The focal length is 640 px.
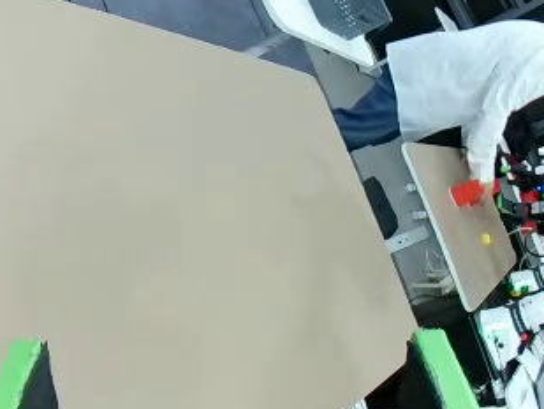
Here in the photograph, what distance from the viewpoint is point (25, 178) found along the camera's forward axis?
0.559 meters

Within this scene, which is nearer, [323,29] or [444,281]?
[323,29]

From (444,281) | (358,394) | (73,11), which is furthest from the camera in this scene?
(444,281)

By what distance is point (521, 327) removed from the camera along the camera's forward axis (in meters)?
2.164

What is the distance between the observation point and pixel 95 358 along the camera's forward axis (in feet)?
1.790

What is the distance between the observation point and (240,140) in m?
0.925

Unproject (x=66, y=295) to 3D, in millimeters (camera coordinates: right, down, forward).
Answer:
(-183, 82, 547)

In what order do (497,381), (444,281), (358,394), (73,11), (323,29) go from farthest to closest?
(444,281), (497,381), (323,29), (358,394), (73,11)

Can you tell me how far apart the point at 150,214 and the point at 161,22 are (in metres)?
2.089

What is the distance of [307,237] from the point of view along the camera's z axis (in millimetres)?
976

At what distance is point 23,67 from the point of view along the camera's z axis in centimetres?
61.1

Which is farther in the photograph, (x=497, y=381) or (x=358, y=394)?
(x=497, y=381)

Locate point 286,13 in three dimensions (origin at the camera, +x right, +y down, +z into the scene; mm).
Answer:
(38, -475, 1545)

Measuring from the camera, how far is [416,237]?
86.75 inches

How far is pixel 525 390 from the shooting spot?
2103mm

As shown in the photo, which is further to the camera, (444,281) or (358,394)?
(444,281)

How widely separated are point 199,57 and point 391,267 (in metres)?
0.564

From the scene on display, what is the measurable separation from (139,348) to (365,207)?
0.725 meters

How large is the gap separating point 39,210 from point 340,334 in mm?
526

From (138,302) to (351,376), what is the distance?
1.363 feet

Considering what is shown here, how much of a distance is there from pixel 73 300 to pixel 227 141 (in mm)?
405

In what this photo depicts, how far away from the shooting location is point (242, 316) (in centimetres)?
75.6

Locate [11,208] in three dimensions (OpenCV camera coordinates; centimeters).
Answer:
(-22.9, 0.5, 53.3)
